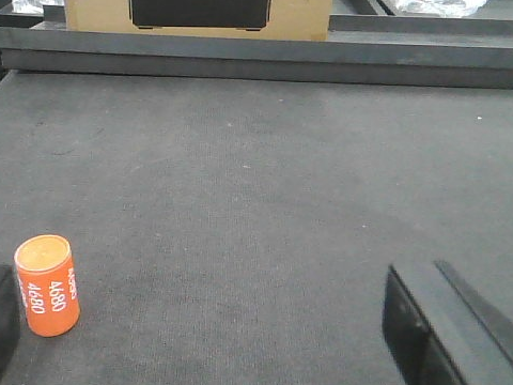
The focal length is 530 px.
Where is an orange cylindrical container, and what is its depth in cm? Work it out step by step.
Position in the image: (43, 259)
Edges: (39, 237), (57, 333)
Apparent size = √((57 - 39)² + (333 - 237)²) = 98 px
True size ≈ 8.4 cm
Depth = focal length × true size / apparent size = 530 × 8.4 / 98 = 45.4 cm
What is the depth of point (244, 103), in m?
0.844
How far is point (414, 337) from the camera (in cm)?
9.2
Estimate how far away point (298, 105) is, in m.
0.843
